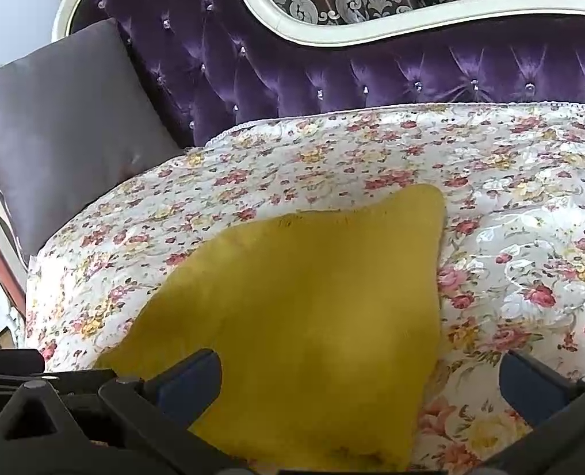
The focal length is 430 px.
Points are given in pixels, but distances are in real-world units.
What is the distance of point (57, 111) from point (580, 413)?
2.507 ft

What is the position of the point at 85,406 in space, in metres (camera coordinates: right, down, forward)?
(-0.047, 0.036, 0.081)

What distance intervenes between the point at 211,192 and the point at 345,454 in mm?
434

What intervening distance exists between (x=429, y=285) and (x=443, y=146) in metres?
0.304

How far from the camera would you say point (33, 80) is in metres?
0.603

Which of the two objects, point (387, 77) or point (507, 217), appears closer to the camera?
point (507, 217)

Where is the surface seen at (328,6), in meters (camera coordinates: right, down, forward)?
(0.050, -0.411, 0.680)

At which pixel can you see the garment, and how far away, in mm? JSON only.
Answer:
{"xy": [313, 315], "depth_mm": 248}

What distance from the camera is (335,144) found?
0.572 m

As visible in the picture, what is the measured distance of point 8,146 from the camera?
0.583 metres

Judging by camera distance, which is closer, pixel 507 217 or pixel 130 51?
pixel 507 217

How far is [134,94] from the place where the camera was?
2.347ft

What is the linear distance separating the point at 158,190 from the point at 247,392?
472mm

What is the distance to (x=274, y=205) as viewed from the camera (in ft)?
1.522

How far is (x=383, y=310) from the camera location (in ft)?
0.760

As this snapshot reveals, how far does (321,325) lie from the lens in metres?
0.239

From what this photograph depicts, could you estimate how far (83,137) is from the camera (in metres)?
0.646
